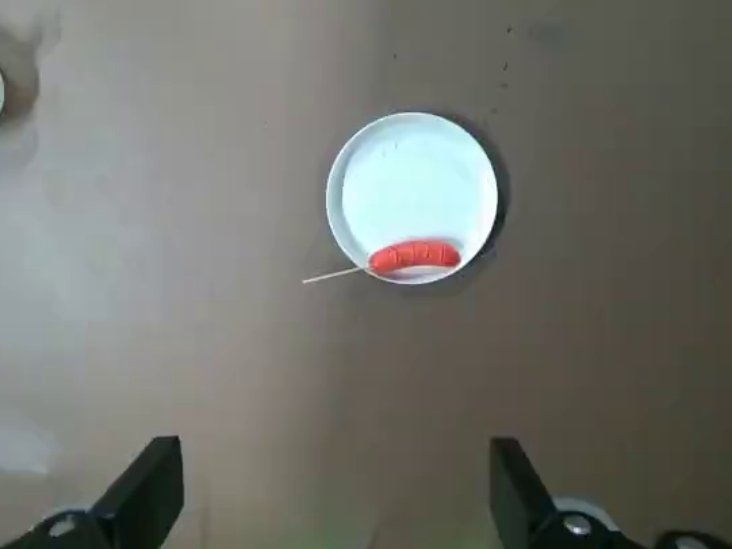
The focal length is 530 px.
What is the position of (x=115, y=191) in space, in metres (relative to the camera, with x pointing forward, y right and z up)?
(0.590, -0.284, 0.095)

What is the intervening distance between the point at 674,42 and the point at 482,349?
38.4cm

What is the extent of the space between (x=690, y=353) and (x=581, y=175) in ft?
0.806

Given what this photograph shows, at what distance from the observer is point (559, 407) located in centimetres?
61.9

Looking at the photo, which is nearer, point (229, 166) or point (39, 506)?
point (229, 166)

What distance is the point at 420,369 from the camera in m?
0.617

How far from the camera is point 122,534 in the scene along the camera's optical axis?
0.108 m

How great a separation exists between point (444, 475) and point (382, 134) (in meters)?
0.412

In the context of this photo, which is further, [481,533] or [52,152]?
[481,533]

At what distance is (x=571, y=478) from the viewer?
25.09 inches

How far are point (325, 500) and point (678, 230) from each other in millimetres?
522

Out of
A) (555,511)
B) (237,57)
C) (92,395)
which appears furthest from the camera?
(92,395)

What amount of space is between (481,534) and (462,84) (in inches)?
21.23

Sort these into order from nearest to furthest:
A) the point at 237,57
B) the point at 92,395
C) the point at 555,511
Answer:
1. the point at 555,511
2. the point at 237,57
3. the point at 92,395

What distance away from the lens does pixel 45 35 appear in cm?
55.8

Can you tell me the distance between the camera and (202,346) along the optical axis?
24.57 inches

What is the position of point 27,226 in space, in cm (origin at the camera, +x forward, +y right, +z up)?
(60.4, -39.2, 5.6)

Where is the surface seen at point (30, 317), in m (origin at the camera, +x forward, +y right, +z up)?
(0.626, -0.402, -0.051)

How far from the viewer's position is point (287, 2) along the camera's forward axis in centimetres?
54.0

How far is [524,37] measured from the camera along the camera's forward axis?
1.760ft

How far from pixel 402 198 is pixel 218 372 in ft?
0.986

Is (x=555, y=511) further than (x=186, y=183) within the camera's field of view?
No

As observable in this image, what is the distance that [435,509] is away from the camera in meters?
0.653
